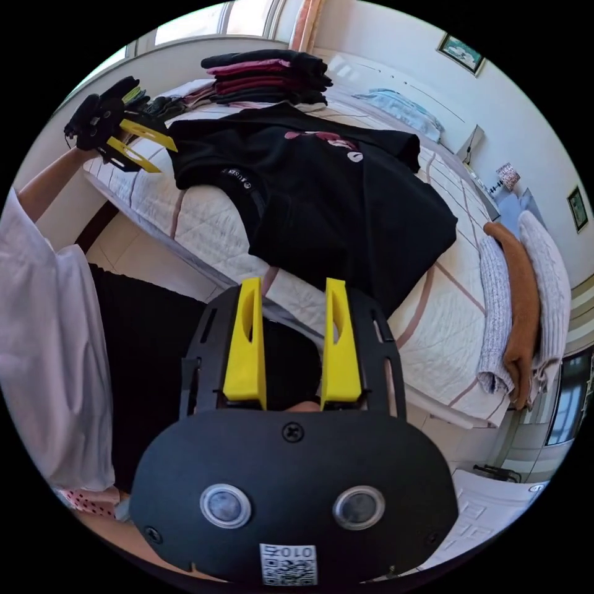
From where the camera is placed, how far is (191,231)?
226 millimetres

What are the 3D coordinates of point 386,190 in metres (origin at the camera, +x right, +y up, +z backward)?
(0.124, 0.157, -0.195)

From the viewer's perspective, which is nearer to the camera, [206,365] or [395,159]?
[206,365]

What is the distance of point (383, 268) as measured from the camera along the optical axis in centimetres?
18.2

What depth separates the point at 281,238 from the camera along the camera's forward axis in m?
0.177

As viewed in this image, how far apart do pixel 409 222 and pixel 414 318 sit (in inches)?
5.05

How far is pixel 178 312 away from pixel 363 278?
0.248 metres

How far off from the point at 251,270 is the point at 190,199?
0.154 meters

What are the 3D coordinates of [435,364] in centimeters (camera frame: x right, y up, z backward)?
(20.4, -9.2, -19.9)

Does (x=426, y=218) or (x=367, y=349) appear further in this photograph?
(x=426, y=218)

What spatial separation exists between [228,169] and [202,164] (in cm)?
4.6

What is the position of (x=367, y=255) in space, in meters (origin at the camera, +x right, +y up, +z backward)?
(0.077, 0.052, -0.179)

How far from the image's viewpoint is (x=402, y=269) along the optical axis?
18.6 cm

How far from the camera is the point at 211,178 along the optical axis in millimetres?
194

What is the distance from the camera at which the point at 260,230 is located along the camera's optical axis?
0.171m

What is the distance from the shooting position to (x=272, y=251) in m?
0.185

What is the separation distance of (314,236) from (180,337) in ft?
0.676

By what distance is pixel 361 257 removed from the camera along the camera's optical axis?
0.183 metres

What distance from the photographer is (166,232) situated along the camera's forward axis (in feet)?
0.775

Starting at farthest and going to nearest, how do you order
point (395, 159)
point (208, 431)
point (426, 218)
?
point (395, 159)
point (426, 218)
point (208, 431)

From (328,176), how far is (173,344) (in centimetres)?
30.0

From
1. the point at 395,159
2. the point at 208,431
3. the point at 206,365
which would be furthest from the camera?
the point at 395,159

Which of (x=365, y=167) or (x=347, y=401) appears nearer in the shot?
(x=347, y=401)
